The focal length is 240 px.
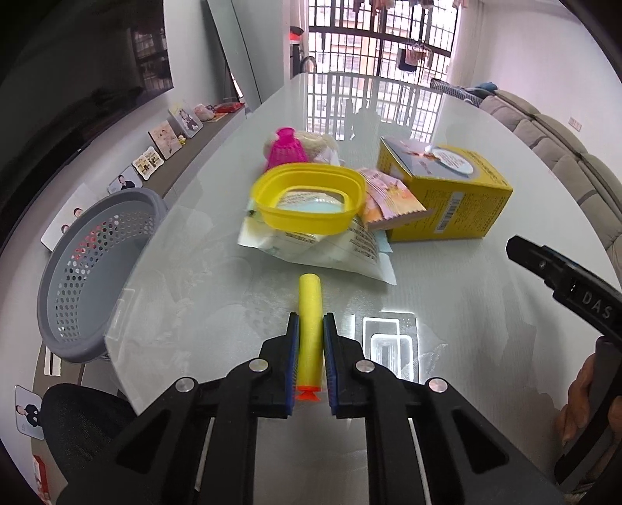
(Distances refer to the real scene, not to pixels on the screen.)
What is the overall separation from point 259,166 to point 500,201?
0.257 metres

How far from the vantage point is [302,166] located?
0.174m

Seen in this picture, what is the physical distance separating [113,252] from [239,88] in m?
1.838

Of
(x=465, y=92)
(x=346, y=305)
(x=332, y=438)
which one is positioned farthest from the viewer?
(x=465, y=92)

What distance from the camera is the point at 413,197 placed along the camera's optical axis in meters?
0.134

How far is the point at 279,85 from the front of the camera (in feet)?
5.760

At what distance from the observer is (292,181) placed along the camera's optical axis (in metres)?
0.177

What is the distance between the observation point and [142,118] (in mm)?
823

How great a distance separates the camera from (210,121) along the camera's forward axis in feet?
4.224

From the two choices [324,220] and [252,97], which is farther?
[252,97]

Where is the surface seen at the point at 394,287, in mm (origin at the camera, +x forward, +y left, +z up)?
(165, -61, -20)

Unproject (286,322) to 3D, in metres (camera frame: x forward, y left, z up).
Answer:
(0.149, 0.016, -0.040)

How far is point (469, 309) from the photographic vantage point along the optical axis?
152 millimetres

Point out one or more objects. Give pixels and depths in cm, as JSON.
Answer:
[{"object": "yellow foam dart", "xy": [310, 330], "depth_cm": 11.2}]

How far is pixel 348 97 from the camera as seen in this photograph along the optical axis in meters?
0.483

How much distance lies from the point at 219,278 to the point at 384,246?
126mm

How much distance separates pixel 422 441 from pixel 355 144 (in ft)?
1.093

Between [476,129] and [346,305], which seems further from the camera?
[476,129]
